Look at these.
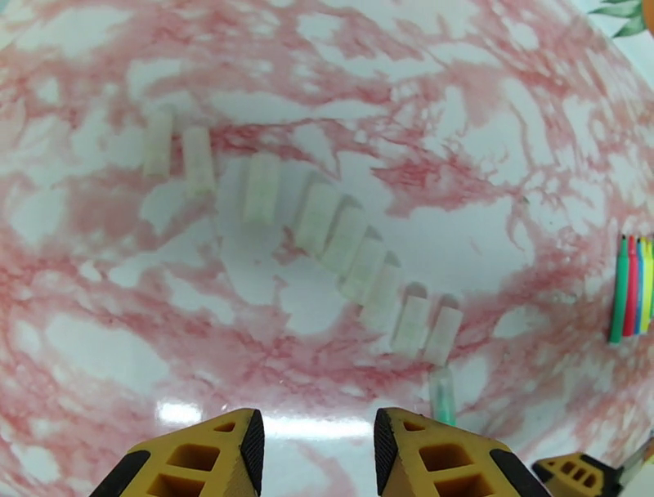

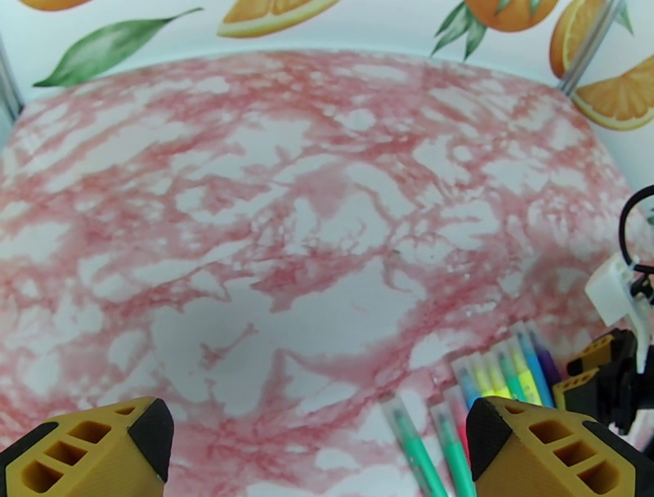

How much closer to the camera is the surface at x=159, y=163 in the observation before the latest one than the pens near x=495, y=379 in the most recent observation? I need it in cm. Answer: 7.9 centimetres
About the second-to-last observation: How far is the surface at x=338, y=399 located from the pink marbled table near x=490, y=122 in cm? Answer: about 21.8 centimetres
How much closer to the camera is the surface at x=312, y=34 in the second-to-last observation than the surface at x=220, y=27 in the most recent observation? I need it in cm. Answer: 21.8 centimetres
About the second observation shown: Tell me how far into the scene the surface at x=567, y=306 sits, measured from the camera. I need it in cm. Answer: about 30.7 centimetres
